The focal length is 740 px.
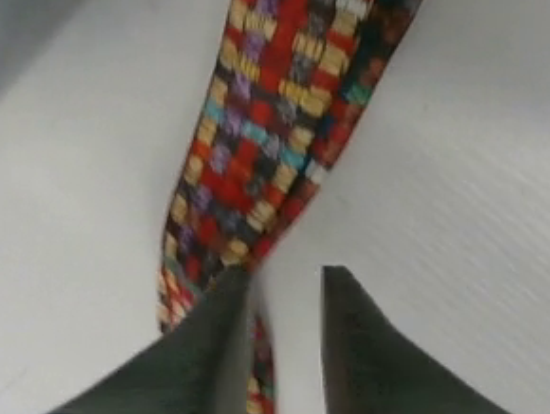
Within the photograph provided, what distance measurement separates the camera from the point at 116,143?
250mm

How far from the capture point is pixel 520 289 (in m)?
0.20

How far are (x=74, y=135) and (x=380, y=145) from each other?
11.0 cm

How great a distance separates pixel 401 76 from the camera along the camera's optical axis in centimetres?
19.7

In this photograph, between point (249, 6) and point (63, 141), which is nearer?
point (249, 6)

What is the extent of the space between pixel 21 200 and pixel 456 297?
0.542 feet

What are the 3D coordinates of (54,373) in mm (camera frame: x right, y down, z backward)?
(-94, 71, -311)

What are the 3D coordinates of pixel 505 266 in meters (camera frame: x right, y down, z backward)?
(0.063, 0.017, -0.202)

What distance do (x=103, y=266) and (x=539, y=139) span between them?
0.528 ft

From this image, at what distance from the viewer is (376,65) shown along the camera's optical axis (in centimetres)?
19.4

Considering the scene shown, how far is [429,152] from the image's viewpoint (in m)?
0.20

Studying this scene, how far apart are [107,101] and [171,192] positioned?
0.118ft

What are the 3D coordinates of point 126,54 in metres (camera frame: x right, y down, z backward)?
(-0.046, -0.047, -0.235)

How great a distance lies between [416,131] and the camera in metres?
0.20

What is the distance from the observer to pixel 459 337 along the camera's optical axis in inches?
8.51

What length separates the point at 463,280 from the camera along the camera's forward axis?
0.685 ft

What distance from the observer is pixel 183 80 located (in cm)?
22.9

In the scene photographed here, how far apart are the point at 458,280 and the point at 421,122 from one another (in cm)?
4.6

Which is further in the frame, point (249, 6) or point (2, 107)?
point (2, 107)

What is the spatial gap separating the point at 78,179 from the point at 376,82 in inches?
4.67
